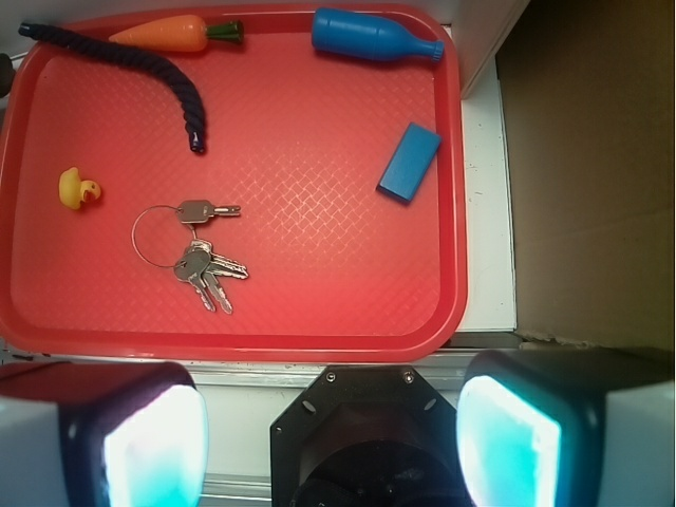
Prompt: Would you need to add to the orange carrot toy's x-coordinate to reach the centre's x?
Response: Yes.

Prompt: From the viewpoint of someone looking back toward the camera, is the blue bottle at (370, 35) right of the orange carrot toy?
Response: No.

Prompt: Seen from the camera, does reaching the blue block at (409, 163) from its right put the hand between the yellow duck and the blue block at (409, 163)?
Response: No.

Prompt: Someone directly behind the camera, looking where it looks, wants to face the yellow duck. Should they turn right or left?
Response: Left.

Prompt: Which of the blue bottle at (370, 35) or the yellow duck has the larger y coordinate if y increases downward in the image?
Response: The yellow duck.

